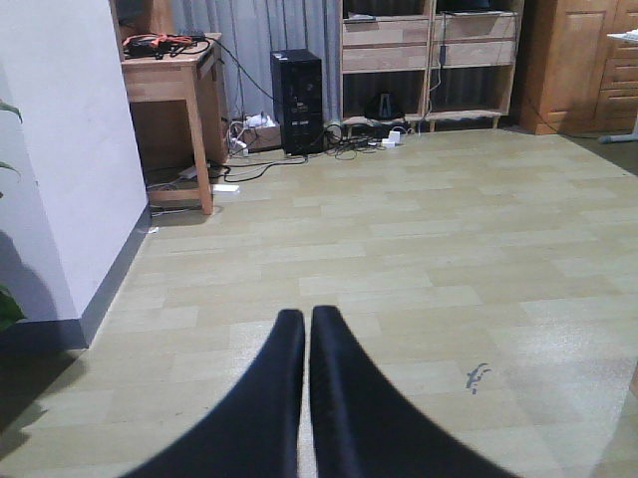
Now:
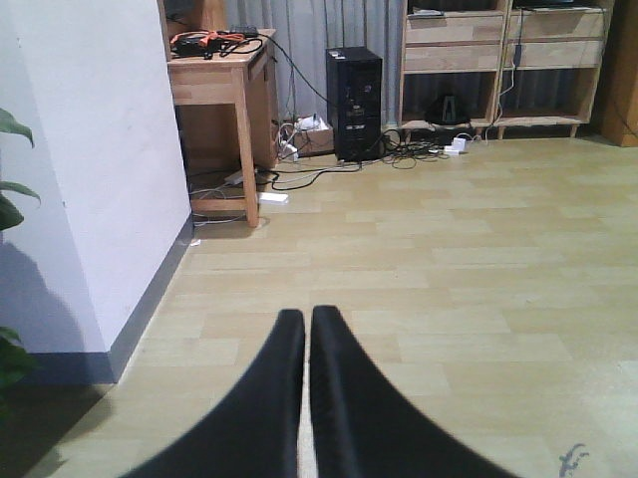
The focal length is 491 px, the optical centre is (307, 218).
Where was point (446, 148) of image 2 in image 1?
[383, 141]
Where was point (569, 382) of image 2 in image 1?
[478, 320]
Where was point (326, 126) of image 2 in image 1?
[273, 124]
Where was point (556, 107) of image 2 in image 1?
[480, 101]
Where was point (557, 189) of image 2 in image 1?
[478, 172]
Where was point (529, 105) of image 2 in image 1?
[457, 100]
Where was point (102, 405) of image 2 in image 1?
[76, 366]
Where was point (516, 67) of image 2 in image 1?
[442, 65]
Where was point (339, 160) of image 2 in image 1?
[286, 154]
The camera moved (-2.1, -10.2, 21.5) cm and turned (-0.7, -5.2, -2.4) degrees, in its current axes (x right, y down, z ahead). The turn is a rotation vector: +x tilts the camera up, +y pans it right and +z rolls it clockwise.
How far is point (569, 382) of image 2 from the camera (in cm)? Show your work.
Match in image 1: (478, 320)
Lens distortion: small
Without the rotation = (478, 320) rotated by (0.7, 5.2, 2.4) degrees = (525, 326)
Parallax in y = 326 - 382 = -56 px
Pixels from centre = 326 - 218 = 108 px
Depth = (focal length * move down - pixels from centre * move ahead) / parallax = (491 * (-10.2) - 108 * 21.5) / (-56) = (-5008.2 - 2322) / (-56) = -7330.2 / (-56) = 130.9 cm
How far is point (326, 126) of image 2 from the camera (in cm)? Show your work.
Match in image 1: (273, 124)
Lens distortion: small
Without the rotation = (273, 124) rotated by (0.7, 5.2, 2.4) degrees = (322, 118)
Parallax in y = 118 - 126 = -8 px, too small to triangulate
Estimated depth ≈ 308.8 cm
